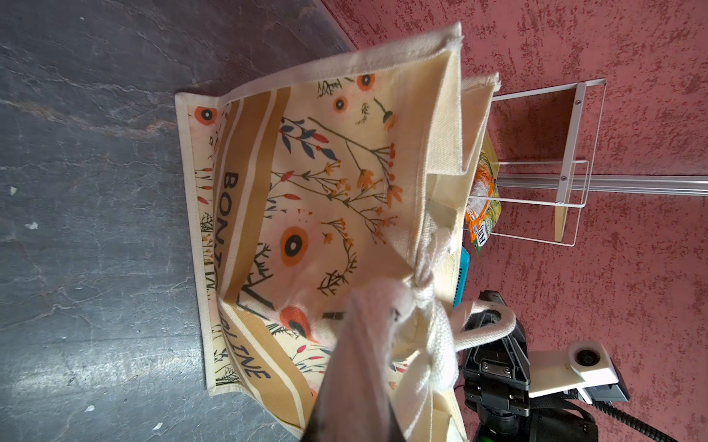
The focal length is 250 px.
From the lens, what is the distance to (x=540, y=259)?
741mm

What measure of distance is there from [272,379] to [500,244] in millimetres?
808

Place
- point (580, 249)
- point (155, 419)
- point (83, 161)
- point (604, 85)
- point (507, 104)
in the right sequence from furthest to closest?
point (580, 249) > point (507, 104) > point (604, 85) > point (155, 419) > point (83, 161)

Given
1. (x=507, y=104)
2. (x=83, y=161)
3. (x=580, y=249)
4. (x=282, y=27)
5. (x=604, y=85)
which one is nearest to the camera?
(x=83, y=161)

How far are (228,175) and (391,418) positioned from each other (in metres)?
0.217

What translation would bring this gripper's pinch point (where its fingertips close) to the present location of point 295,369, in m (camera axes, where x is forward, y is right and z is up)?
(0.130, -0.049, -0.076)

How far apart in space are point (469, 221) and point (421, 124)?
451mm

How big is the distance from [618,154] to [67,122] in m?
0.940

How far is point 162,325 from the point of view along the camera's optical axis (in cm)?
29.4

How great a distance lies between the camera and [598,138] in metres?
0.540

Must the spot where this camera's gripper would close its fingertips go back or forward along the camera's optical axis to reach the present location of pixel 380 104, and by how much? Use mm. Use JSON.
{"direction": "forward", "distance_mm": 55}

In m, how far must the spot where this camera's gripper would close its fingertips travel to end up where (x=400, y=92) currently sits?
0.130

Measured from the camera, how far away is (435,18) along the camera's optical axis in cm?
39.2

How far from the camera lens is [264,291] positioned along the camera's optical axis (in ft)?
0.620

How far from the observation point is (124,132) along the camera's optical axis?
249 mm

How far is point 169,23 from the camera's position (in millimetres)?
265

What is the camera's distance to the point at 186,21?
0.275m

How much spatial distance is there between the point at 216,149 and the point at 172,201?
0.079m

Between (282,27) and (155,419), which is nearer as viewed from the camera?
(155,419)

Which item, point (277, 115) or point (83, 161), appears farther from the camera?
point (83, 161)

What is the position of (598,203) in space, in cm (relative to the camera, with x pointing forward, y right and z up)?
(69.2, 69.0, 4.2)

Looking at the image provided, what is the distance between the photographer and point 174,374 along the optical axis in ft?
1.016

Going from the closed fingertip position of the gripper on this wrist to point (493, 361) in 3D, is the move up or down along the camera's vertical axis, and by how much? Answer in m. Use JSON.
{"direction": "down", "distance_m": 0.095}

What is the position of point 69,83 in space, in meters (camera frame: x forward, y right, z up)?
(0.219, -0.249, 0.113)

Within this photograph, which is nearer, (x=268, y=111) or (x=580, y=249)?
(x=268, y=111)

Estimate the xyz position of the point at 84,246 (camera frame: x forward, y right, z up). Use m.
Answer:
(0.238, -0.256, -0.025)

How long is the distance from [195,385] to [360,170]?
1.182 feet
